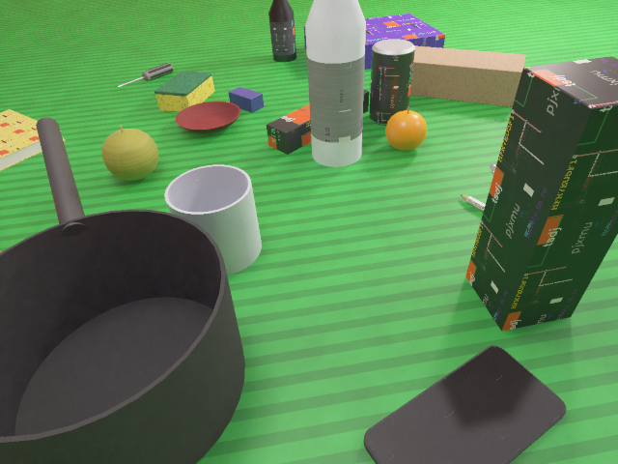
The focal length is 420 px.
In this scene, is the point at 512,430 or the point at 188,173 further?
the point at 188,173

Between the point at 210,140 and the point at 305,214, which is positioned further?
the point at 210,140

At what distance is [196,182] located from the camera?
478mm

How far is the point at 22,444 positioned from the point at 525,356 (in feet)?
1.225

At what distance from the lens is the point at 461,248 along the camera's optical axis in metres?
0.477

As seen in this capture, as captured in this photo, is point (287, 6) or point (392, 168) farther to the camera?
point (287, 6)

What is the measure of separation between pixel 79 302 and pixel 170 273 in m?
0.089

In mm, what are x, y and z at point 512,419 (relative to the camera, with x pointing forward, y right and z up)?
(322, 155, -143)

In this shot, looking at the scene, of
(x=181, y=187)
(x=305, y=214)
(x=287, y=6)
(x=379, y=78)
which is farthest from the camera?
(x=287, y=6)

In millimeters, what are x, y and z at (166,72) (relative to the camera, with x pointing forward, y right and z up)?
(943, -319, 356)

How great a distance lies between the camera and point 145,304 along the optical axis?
1.423ft

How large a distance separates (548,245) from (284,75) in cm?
72.2

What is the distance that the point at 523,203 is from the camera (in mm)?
327

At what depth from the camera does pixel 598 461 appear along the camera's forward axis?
304mm

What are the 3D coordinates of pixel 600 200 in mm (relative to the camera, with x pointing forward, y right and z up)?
(302, 209, 22)

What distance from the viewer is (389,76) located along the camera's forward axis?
0.653 metres

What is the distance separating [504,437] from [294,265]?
10.01 inches

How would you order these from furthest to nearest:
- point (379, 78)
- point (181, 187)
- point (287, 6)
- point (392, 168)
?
point (287, 6), point (379, 78), point (392, 168), point (181, 187)

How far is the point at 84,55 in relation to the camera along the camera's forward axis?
1090mm

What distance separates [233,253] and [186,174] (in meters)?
0.103

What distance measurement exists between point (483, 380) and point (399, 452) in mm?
95

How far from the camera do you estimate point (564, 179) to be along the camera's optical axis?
0.923ft

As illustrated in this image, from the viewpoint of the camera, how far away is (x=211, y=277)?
380 millimetres
